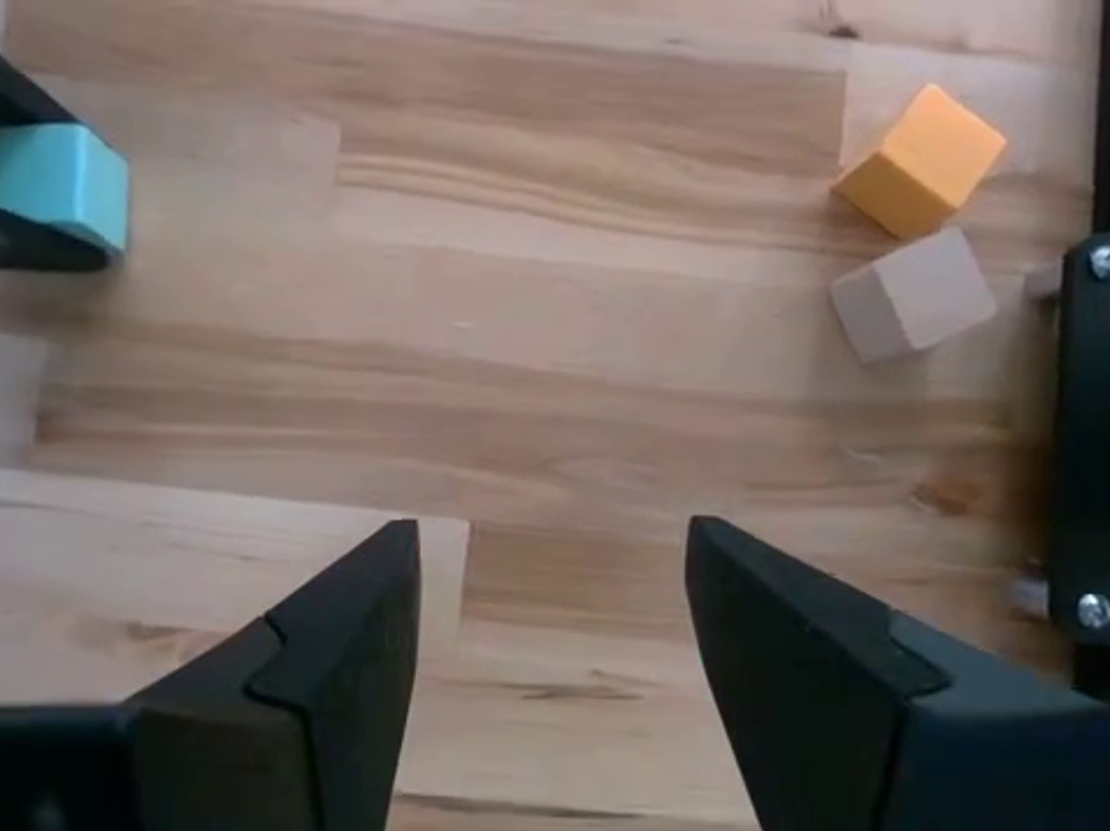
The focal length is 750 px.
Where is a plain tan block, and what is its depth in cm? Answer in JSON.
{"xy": [911, 300], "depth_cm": 22.5}
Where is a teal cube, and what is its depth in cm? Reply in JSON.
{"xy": [54, 172], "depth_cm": 22.0}
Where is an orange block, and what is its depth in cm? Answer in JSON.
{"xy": [911, 184], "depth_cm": 23.1}
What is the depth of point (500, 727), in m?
0.242
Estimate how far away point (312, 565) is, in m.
0.244
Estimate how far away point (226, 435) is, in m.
0.247
